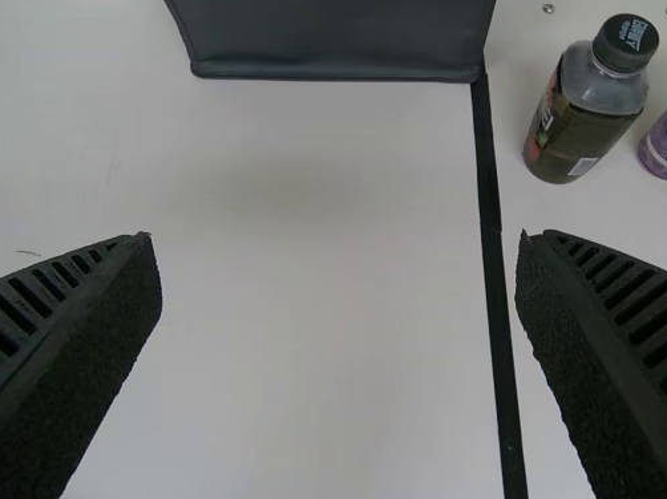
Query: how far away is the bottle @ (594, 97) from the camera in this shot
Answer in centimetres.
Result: Looks like 38.4 cm.
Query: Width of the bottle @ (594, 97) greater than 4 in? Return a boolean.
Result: false
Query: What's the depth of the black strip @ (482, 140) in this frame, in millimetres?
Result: 512 mm, roughly.
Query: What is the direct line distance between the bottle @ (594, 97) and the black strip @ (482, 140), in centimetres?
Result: About 14.1 cm apart.
